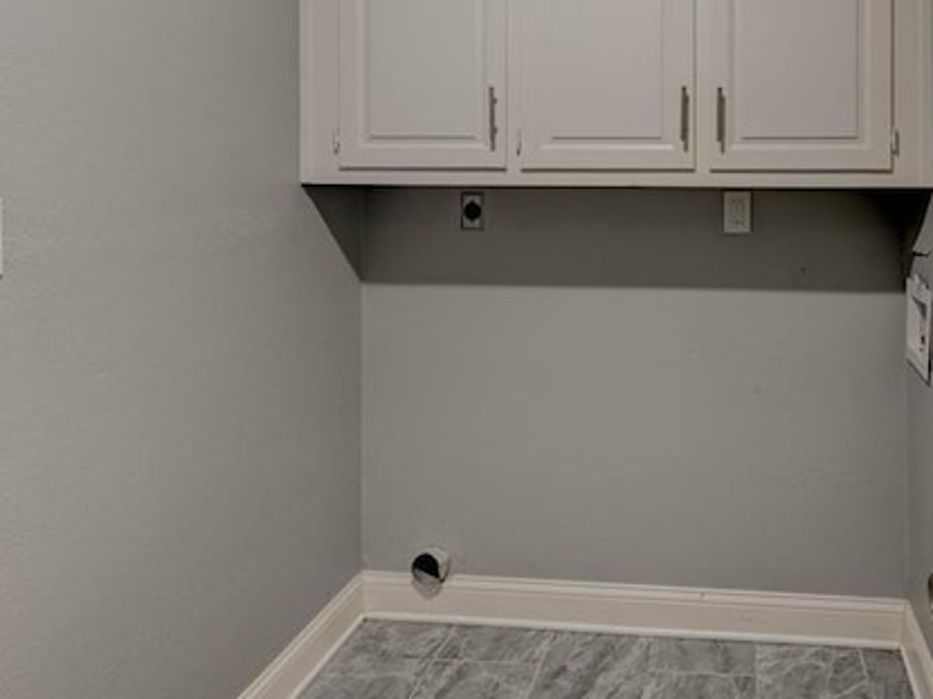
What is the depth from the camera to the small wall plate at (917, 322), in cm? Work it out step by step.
Edge pixels: (919, 276), (918, 375)
Real size across the line of sight ≈ 24.4 cm
Size in the image = √((919 - 918)² + (375 - 276)²) = 99 px
Focal length ≈ 1160 px
Depth = focal length × real size / size in the image = 1160 × 24.4 / 99 = 285.9 cm
